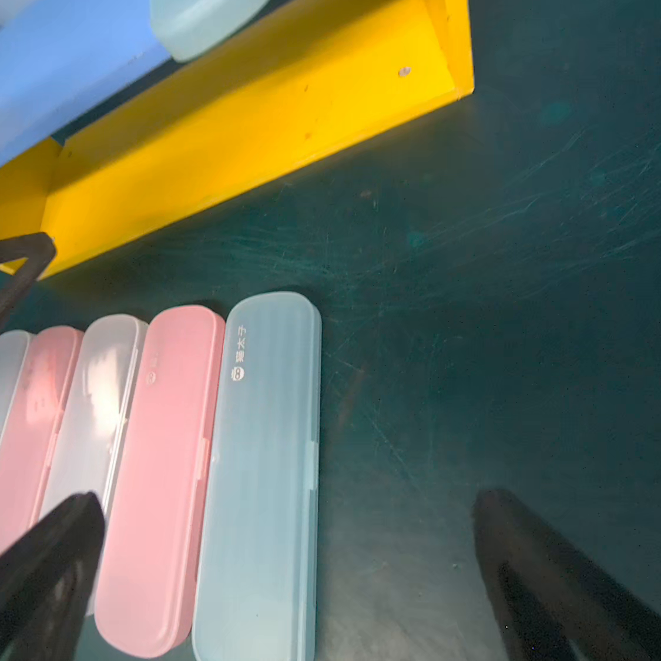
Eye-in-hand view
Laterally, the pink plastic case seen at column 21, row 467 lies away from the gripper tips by 23.9cm left.
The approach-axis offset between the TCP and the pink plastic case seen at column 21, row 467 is 19.4cm.
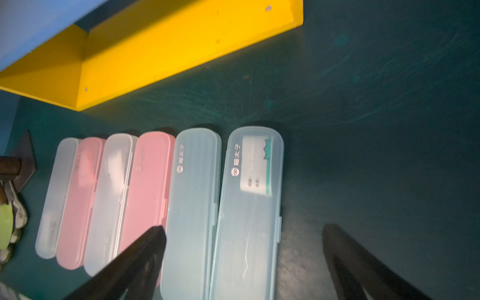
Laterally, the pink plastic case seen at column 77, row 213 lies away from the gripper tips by 30.4cm left.
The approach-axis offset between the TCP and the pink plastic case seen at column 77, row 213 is 15.8cm.
